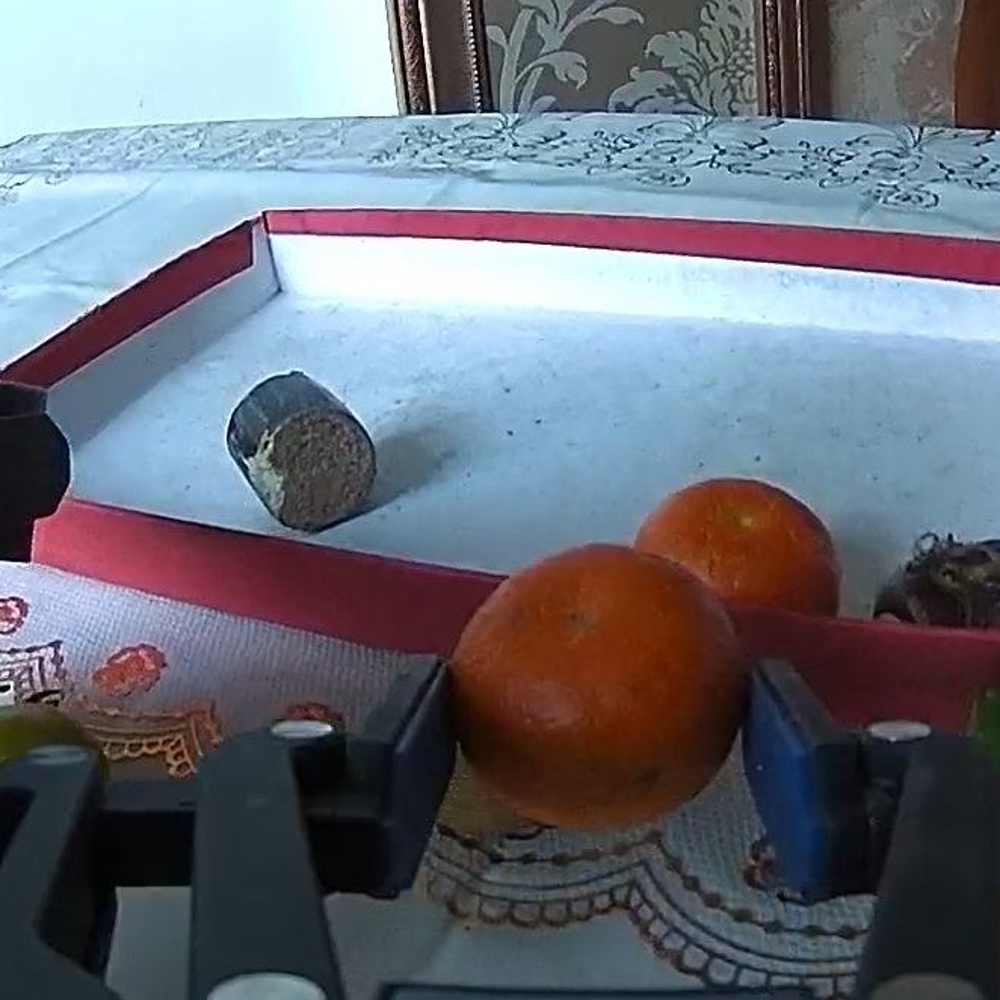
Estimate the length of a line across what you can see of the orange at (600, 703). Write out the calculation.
Actual size ~ 3.6 cm
Endpoints: (584, 545), (613, 825)
Size in pixels = sqrt((613 - 584)**2 + (825 - 545)**2) = 281 px
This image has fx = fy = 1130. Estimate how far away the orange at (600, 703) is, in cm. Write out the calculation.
Distance from the camera = focal length * actual size / size in pixels = 1130 * 3.6 / 281 = 14.5 cm
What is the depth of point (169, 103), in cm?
95.7
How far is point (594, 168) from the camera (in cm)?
57.7
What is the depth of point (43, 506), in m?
0.191
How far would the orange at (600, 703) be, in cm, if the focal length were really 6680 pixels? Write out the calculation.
Distance from the camera = focal length * actual size / size in pixels = 6680 * 3.6 / 281 = 85.6 cm
